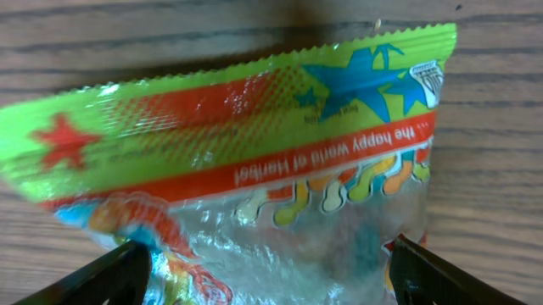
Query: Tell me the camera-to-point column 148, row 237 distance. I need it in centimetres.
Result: 9.2
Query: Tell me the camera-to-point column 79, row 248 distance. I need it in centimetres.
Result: 13.1
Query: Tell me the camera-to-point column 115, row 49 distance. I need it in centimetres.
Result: 9.2
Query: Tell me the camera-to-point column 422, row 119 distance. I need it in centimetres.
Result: 9.0
